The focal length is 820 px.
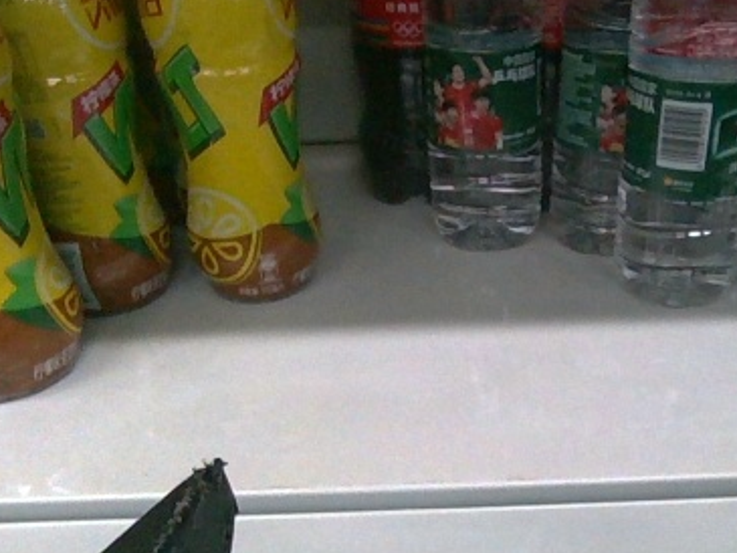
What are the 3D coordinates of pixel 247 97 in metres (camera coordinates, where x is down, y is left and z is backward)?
(-0.079, 0.053, -0.377)

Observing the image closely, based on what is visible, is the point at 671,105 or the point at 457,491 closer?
the point at 457,491

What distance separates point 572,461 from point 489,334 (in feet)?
0.323

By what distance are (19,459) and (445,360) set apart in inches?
7.01

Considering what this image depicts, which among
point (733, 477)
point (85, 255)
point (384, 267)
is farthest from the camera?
point (384, 267)

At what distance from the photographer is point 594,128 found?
0.418 metres

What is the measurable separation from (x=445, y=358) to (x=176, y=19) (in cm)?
18.6

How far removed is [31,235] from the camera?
35.4 centimetres

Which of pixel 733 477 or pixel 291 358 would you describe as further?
pixel 291 358

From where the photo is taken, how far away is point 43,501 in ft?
1.024

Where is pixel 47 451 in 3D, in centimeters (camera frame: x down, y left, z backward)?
(7.0, 12.6, -33.8)

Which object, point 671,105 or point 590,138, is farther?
point 590,138

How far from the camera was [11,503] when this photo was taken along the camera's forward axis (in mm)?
313

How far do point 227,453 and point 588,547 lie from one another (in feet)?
0.476

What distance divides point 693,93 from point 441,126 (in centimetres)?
14.3

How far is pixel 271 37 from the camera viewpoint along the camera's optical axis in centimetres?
37.1

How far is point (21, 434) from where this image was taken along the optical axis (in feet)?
1.146

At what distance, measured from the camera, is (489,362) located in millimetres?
368

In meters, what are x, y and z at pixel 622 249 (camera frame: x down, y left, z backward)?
(-0.014, -0.130, -0.402)

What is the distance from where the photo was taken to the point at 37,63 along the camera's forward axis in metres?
0.364

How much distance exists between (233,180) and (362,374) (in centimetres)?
11.1

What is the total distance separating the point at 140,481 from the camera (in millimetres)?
317

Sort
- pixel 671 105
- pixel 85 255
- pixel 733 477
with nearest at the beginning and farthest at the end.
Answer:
pixel 733 477, pixel 671 105, pixel 85 255
